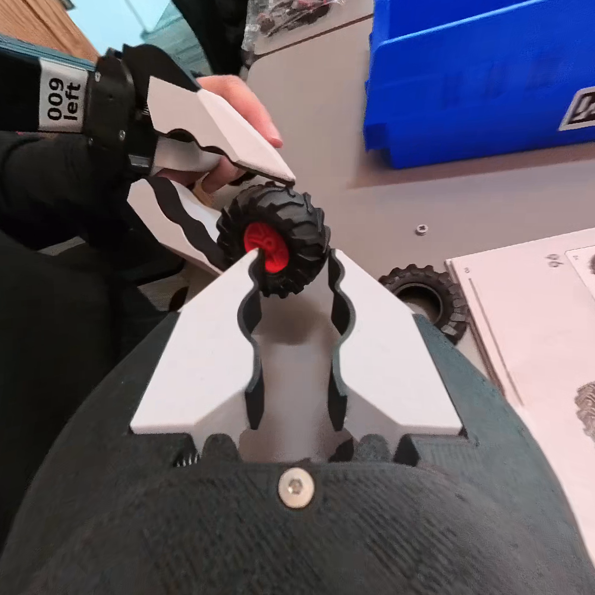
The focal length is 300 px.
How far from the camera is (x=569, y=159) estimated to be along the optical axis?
0.206m

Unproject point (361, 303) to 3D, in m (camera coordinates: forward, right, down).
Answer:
(0.097, 0.021, 0.002)

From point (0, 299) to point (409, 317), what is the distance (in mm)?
263

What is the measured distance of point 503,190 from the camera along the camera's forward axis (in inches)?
8.33

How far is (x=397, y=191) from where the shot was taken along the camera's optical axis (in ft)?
0.793

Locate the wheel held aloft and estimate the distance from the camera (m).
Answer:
(273, 238), 0.141 m

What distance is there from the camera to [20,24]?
0.430 meters

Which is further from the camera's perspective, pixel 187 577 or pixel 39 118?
pixel 39 118

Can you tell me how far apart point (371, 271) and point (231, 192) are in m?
0.176

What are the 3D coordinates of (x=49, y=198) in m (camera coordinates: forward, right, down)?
(0.284, -0.239, -0.097)

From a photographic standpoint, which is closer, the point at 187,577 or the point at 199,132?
the point at 187,577

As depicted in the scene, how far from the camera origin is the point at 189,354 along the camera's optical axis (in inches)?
3.13

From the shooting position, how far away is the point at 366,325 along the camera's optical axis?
0.089 meters

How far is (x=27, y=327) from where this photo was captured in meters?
0.213

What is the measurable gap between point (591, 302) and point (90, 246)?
467mm

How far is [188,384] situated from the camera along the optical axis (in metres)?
0.073

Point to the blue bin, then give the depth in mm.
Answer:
(500,48), 156 mm

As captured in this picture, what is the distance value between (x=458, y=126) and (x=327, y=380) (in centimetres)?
19.8

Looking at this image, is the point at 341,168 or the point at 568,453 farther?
the point at 341,168
